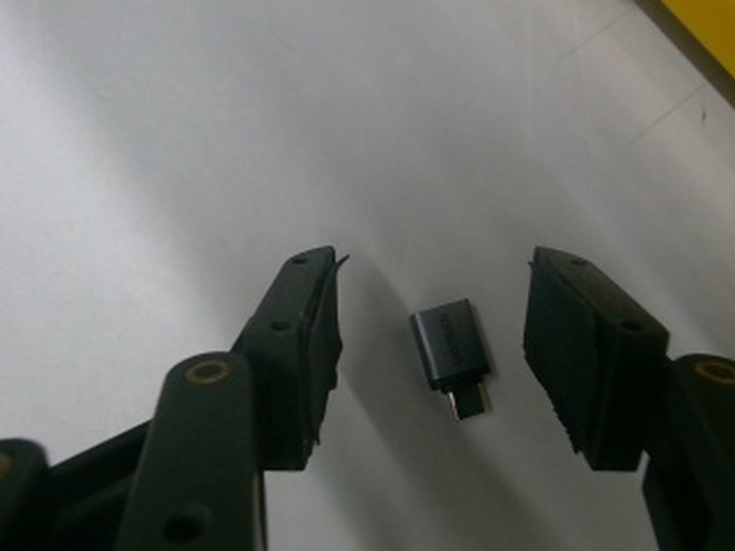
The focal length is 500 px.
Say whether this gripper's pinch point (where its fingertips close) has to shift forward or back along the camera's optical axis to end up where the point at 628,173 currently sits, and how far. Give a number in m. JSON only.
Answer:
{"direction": "forward", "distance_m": 0.019}

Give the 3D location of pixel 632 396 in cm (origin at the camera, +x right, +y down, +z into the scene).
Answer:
(3.6, 1.6, 6.6)

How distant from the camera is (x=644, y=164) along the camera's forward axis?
13.1 centimetres

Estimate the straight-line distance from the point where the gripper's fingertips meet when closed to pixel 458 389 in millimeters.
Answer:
21

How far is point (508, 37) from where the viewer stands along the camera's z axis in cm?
13.9

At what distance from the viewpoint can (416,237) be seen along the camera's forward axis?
12.7cm

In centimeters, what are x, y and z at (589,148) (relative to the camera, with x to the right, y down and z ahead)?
(6.0, -3.5, 13.2)

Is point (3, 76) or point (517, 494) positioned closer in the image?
point (517, 494)

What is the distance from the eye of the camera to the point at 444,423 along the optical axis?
0.384ft

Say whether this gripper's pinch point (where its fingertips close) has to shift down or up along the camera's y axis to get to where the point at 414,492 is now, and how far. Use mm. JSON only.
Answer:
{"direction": "down", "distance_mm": 43}

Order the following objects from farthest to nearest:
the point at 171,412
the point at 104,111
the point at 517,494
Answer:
the point at 104,111 → the point at 517,494 → the point at 171,412

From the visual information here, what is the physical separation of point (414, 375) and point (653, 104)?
0.101m

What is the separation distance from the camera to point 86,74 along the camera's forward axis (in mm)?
136

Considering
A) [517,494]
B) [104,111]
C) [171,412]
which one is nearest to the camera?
[171,412]

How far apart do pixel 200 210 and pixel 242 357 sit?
0.223 feet

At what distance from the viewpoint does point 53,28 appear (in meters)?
0.139

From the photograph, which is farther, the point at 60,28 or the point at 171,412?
the point at 60,28

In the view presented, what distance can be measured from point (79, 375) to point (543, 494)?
0.367 ft

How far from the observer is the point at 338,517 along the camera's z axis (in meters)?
0.113

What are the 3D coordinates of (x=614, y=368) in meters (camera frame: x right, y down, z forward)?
(0.034, 0.013, 0.066)

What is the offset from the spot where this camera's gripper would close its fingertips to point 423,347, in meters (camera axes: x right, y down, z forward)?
(-0.002, 0.010, 0.004)

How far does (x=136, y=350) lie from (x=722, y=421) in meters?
0.116

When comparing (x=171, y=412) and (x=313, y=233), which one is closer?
(x=171, y=412)

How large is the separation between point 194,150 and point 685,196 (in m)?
0.131

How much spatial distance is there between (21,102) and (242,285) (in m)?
0.077

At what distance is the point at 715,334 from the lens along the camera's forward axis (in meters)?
0.121

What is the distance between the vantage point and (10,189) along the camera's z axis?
0.129 meters
